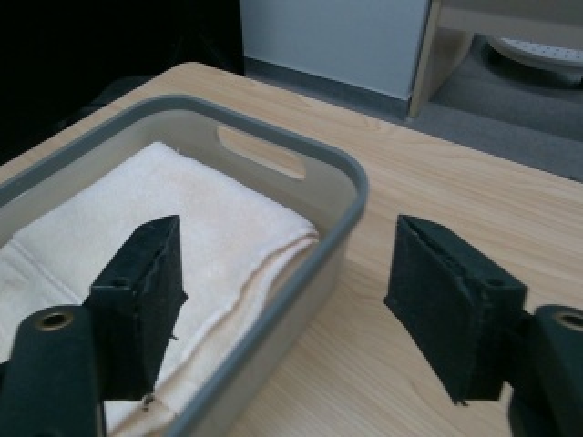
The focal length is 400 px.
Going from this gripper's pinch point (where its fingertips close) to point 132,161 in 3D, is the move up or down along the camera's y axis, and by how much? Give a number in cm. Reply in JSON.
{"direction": "up", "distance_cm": 4.8}

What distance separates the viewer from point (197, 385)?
194 millimetres

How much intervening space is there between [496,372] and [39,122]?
104.7 centimetres

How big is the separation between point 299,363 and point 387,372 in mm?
52

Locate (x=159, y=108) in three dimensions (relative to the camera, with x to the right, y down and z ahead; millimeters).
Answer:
(-104, -86, 302)

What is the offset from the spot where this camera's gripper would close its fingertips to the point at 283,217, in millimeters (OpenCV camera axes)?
(-4, -7, 140)

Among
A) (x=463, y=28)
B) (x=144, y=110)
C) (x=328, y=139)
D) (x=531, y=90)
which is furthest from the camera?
(x=531, y=90)

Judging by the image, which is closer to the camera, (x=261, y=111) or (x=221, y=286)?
(x=221, y=286)

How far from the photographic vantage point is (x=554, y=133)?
1343mm

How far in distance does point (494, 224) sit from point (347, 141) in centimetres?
15.4

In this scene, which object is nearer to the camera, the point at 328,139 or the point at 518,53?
the point at 328,139

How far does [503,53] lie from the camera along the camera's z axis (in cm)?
159.4

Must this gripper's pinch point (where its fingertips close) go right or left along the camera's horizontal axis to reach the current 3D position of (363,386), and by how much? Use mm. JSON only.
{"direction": "right", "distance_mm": 43}

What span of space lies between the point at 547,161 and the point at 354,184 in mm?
1258

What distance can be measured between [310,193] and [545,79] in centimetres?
168.3

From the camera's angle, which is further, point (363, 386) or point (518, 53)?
point (518, 53)

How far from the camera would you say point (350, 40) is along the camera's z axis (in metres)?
1.372

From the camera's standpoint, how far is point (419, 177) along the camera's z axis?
1.188 feet

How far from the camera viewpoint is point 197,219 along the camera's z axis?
0.252 metres

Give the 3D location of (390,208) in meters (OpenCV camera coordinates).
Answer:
(0.081, -0.008, 0.335)

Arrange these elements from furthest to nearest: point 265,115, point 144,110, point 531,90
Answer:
point 531,90 → point 265,115 → point 144,110

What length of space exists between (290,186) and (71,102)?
87.9cm

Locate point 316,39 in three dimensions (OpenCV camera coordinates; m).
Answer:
(0.086, -0.645, 1.433)

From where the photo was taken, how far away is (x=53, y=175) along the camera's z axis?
0.256m

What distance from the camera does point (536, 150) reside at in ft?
4.231

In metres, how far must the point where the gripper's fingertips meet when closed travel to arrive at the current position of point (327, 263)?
0.112

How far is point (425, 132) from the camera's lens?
1378 mm
